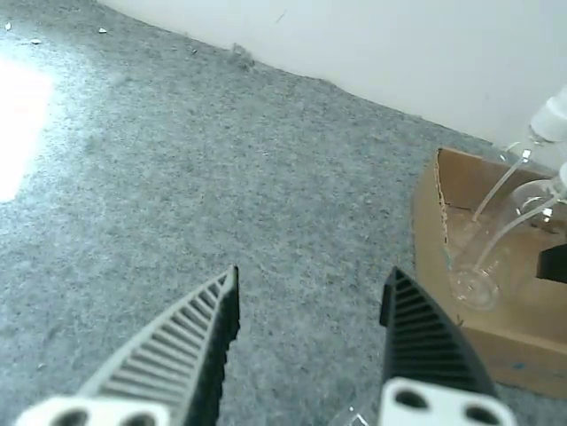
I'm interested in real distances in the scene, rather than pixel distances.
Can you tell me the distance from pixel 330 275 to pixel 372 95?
0.963 ft

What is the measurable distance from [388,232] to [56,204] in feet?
0.970

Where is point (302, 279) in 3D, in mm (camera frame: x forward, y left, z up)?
(336, -17, -52)

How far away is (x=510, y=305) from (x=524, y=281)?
0.112 ft

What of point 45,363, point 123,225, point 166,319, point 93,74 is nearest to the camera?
point 166,319

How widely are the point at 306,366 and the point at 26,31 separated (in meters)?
0.496

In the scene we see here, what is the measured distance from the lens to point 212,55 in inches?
19.80

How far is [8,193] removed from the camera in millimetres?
335

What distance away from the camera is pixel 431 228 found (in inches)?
12.95

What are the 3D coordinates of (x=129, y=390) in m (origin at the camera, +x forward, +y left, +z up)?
(0.082, 0.031, -0.035)

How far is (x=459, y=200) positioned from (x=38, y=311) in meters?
0.368

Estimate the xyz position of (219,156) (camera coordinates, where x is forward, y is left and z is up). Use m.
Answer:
(0.402, 0.064, 0.061)

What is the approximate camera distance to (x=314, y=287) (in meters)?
0.332

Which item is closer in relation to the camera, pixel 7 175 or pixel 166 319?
pixel 166 319

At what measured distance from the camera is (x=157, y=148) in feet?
1.292

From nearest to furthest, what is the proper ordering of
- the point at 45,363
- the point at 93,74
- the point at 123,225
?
the point at 45,363 → the point at 123,225 → the point at 93,74

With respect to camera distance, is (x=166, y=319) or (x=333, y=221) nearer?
(x=166, y=319)

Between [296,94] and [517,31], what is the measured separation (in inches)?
9.67

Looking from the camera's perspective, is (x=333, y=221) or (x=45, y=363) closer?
(x=45, y=363)

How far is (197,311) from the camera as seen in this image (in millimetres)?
106

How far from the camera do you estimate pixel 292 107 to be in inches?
18.61

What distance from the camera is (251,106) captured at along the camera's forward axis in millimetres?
458

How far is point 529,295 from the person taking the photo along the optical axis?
0.359 metres
